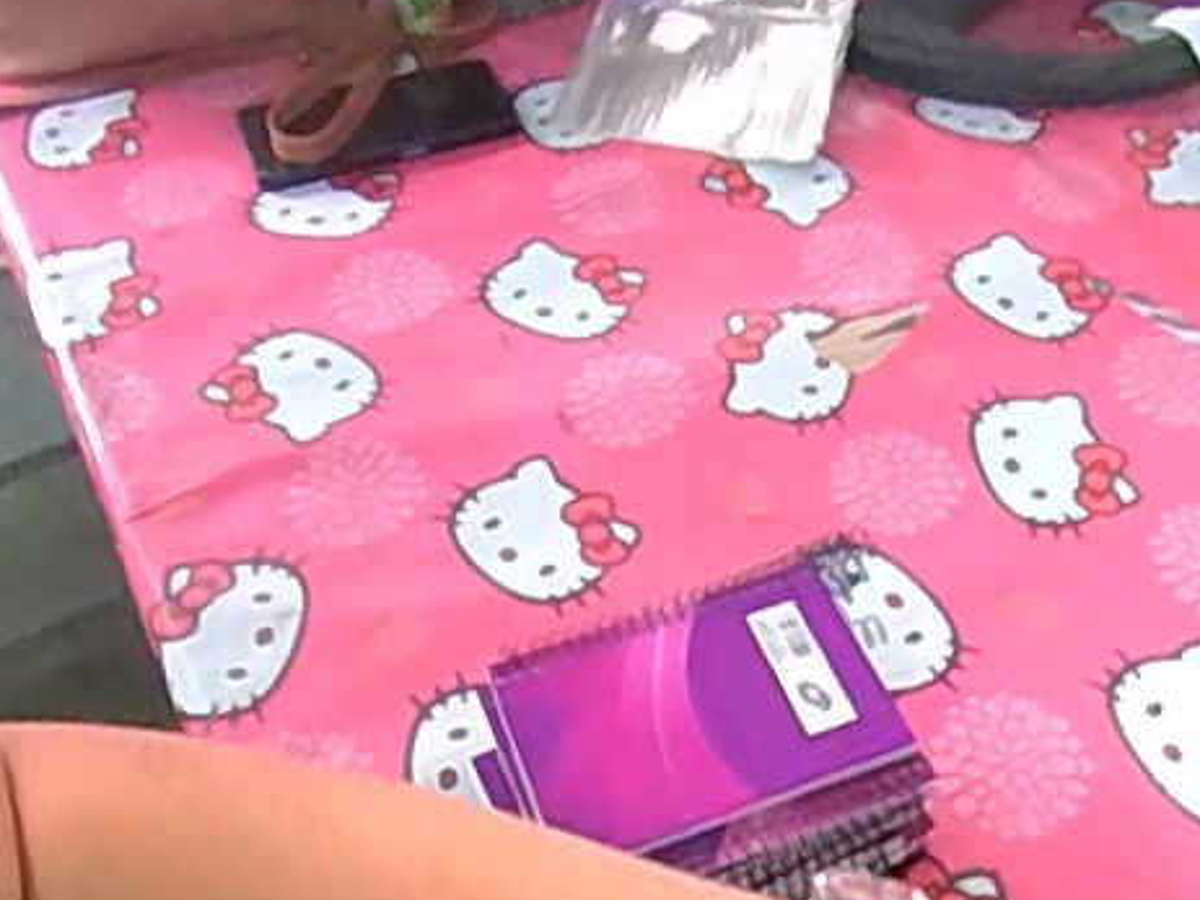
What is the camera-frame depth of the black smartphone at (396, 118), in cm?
93.7
